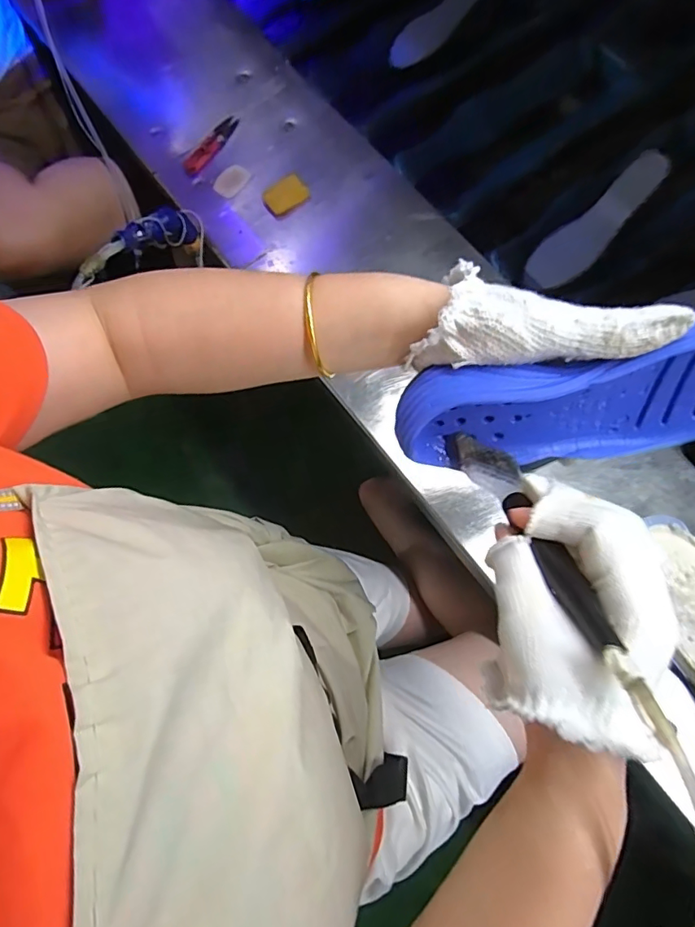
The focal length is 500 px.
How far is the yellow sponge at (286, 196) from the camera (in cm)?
60.7
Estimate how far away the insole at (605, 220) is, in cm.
57.6
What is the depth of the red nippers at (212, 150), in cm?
64.0
